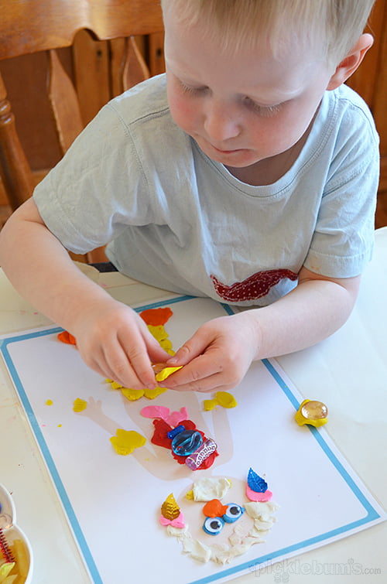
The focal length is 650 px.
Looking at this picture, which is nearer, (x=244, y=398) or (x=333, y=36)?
(x=333, y=36)

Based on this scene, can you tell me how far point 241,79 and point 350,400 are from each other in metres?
0.34

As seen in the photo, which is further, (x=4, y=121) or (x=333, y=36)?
(x=4, y=121)

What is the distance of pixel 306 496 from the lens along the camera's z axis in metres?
0.57

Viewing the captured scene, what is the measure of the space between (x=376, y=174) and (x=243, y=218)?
0.16 m

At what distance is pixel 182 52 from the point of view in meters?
0.50

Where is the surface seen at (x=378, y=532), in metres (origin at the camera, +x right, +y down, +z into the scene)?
(0.16, 0.20, 0.55)

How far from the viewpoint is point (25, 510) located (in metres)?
0.54

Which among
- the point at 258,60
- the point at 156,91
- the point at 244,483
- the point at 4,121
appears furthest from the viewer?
the point at 4,121

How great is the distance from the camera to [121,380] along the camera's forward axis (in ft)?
1.97

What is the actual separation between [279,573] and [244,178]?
41 centimetres

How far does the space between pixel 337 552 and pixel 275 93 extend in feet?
1.24

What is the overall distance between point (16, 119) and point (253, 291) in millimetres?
1069

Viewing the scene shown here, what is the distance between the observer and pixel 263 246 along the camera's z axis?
75 centimetres

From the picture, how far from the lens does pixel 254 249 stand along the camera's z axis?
2.45 feet

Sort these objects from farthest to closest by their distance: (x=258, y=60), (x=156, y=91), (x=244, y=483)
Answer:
(x=156, y=91), (x=244, y=483), (x=258, y=60)

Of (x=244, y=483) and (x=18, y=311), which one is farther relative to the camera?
(x=18, y=311)

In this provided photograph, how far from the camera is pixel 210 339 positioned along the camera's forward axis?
636 millimetres

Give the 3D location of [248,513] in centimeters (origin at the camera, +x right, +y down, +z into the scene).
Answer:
(5, 19, 55)

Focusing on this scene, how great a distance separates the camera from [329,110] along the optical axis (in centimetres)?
71

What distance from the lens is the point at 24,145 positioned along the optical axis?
5.44 ft

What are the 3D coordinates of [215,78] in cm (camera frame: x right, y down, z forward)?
(2, -17, 50)

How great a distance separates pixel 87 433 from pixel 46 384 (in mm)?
76
